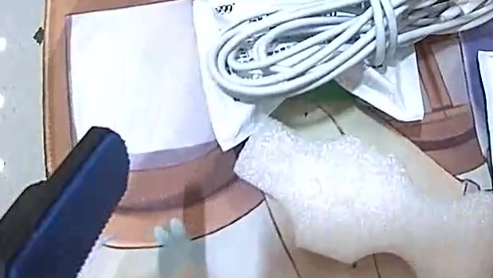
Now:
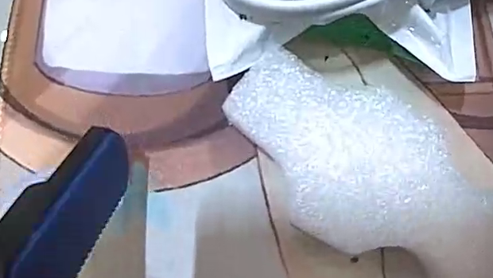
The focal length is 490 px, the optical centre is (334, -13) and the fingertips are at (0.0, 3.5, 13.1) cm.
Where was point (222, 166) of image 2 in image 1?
[239, 212]
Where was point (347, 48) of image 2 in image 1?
[322, 103]
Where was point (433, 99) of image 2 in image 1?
[396, 132]
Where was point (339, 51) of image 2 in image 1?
[315, 107]
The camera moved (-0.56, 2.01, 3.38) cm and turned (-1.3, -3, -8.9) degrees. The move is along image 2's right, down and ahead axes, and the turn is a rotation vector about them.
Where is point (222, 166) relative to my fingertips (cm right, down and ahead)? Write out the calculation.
Same point in image 1: (239, 212)
Lens distortion: too large to triangulate
Depth by eye ≈ 12.3 cm
Right of the camera ≈ -3.0 cm
Down from the camera ≈ 4.8 cm
Offset = (right, down, depth) - fingertips = (-3.0, 4.8, 12.3) - (0.0, 3.5, 13.1) = (-3.0, 1.3, -0.8) cm
Between the fingers? maybe
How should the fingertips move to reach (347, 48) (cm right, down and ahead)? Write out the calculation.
Same point in image 1: (322, 103)
Lens distortion: small
Without the rotation = (322, 103) rotated by (1.3, 3, 8.9) degrees = (331, 90)
Shift in y = 90 - 48 = 42 px
Pixels from centre = 90 - (-13) = 103 px
Depth = (focal length × move down - pixels from centre × move ahead) / shift = (490 × 2.01 - 103 × 3.38) / 42 = (984.9 - 348.14) / 42 = 636.76 / 42 = 15.2 cm
Right of the camera = (x - centre x) × depth / focal length = (347 - 334) × 15.2 / 490 = 0.4 cm
Down from the camera = (y - centre y) × depth / focal length = (48 - (-13)) × 15.2 / 490 = 1.9 cm
Offset = (right, down, depth) - fingertips = (0.4, 1.9, 15.2) - (0.0, 3.5, 13.1) = (0.4, -1.6, 2.1) cm
Between the fingers? no
